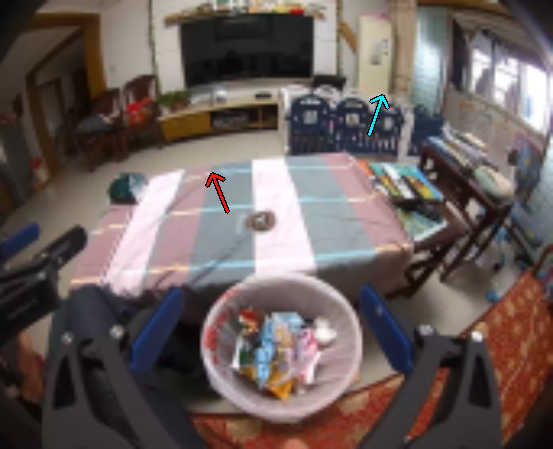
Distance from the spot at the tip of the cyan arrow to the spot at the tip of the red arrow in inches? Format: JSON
{"estimate_in": 98.4}
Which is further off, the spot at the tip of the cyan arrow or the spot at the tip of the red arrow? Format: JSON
{"estimate": "spot at the tip of the cyan arrow"}
